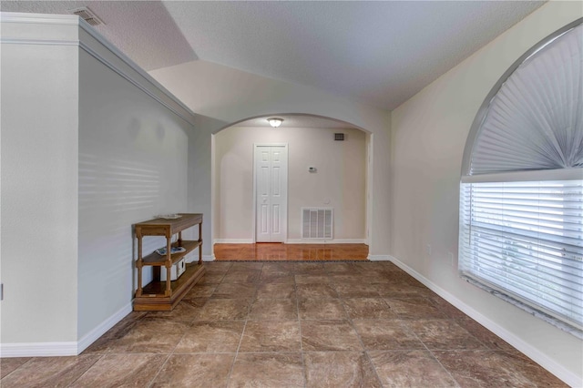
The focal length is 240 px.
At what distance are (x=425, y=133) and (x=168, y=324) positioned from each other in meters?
3.47

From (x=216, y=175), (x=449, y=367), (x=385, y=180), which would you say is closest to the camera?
(x=449, y=367)

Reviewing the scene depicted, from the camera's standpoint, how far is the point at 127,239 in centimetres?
228

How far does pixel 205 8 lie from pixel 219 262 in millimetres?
3324

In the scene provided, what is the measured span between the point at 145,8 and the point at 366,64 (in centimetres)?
247

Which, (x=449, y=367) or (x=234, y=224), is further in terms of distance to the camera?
(x=234, y=224)

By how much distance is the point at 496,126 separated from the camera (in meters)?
2.12

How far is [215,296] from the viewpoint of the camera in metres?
2.70

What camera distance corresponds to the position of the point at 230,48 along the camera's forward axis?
3260mm

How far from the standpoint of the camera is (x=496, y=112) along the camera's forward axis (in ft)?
6.89

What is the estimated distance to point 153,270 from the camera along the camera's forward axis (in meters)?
2.78

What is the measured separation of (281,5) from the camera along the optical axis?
2.25m

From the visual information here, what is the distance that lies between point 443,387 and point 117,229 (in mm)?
2672

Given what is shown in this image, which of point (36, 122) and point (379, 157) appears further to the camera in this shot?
point (379, 157)

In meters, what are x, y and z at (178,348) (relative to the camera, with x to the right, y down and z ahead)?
(-0.85, 1.16, 1.82)

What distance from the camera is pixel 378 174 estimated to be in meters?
4.05

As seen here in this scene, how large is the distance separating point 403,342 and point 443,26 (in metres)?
2.60

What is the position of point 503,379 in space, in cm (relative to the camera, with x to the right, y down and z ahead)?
(134, 117, 153)

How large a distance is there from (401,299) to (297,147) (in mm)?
3612

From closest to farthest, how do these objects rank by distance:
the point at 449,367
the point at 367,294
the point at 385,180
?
the point at 449,367
the point at 367,294
the point at 385,180

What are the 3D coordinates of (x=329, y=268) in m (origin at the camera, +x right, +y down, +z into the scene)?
(0.57, 1.12, 3.65)

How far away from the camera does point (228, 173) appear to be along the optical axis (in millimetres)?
5293
